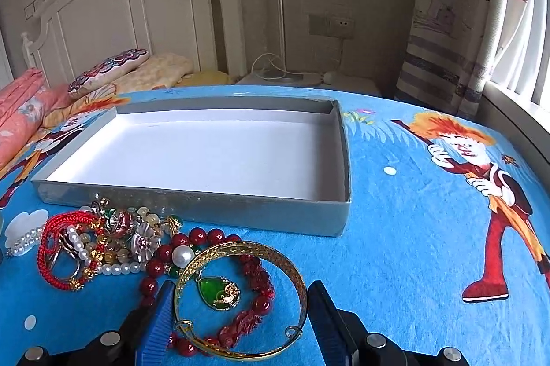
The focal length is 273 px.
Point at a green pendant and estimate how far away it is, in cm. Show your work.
Position in the image: (217, 293)
Edges: (199, 293), (240, 293)
Apparent size = 240 - 199 = 41 px
True size ≈ 2.4 cm
Depth = focal length * true size / apparent size = 273 * 2.4 / 41 = 16.0 cm
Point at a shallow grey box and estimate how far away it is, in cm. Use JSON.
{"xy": [195, 211], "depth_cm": 18.6}
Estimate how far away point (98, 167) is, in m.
0.268
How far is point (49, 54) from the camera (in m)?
1.148
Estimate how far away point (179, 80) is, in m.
0.958
